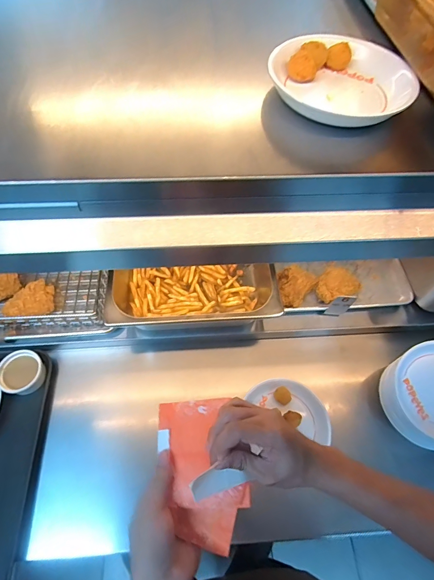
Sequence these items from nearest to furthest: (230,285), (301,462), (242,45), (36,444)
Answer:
1. (301,462)
2. (242,45)
3. (36,444)
4. (230,285)

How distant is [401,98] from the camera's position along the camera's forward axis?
1.301 ft

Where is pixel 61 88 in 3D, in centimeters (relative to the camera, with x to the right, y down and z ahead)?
(-19.3, -24.8, 41.9)

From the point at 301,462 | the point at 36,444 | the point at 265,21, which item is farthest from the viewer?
the point at 36,444

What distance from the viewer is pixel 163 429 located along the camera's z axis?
408mm

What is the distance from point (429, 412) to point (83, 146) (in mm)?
686

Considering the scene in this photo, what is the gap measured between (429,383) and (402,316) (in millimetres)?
193

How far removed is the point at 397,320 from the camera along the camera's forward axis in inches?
30.35

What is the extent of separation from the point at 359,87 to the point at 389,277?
46.6cm

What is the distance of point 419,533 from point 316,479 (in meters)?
0.112

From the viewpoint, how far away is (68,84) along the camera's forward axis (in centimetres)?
42.4

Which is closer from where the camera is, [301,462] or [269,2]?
[301,462]

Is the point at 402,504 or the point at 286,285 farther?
the point at 286,285

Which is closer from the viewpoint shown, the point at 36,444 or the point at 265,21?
the point at 265,21

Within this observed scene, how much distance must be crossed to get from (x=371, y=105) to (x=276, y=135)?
119mm

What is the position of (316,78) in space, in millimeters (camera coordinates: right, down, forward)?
(125, -266, 427)

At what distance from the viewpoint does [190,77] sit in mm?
428

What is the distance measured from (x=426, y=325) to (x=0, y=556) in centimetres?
91.8

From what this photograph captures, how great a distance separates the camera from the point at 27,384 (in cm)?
64.3

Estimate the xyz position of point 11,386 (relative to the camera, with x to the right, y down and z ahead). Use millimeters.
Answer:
(-388, 182, 641)

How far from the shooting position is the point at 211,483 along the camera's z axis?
1.156ft

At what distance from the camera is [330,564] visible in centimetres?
122.4

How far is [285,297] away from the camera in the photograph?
2.343 feet
